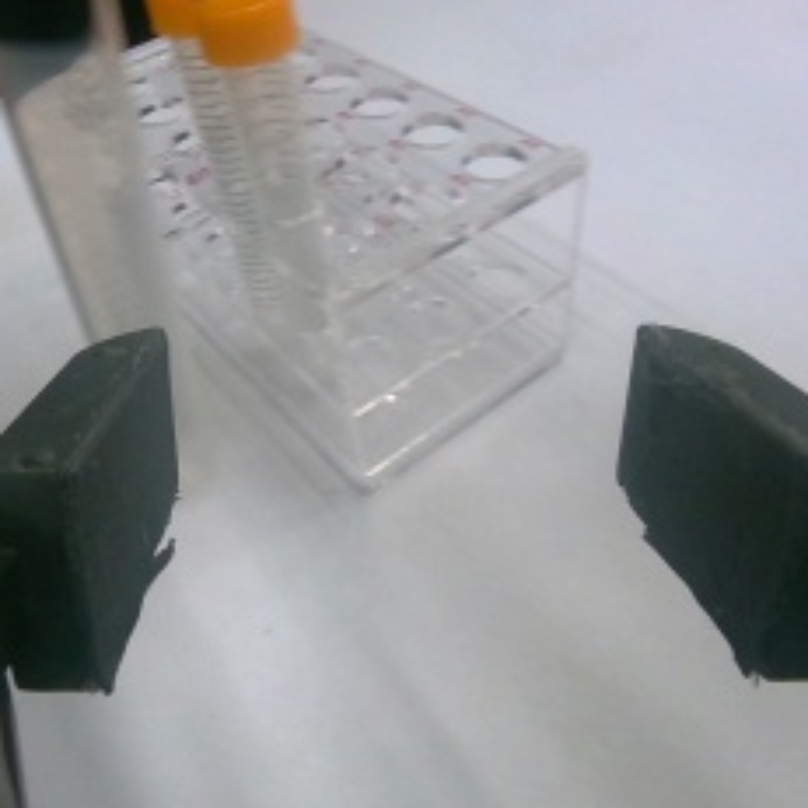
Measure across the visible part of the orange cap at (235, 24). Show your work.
Actual span: about 1.9 cm
Endpoints: (199, 34), (291, 11)
Span in pixels = sqrt((291 - 199)^2 + (34 - 11)^2) = 95 px
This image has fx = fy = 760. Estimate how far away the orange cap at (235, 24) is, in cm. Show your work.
Distance from the camera = focal length * actual span / span in pixels = 760 * 1.9 / 95 = 15.2 cm
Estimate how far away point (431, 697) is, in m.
0.174
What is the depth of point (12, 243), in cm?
32.4
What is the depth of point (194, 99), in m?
0.183
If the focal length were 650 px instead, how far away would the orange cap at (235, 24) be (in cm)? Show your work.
Distance from the camera = focal length * actual span / span in pixels = 650 * 1.9 / 95 = 13.0 cm
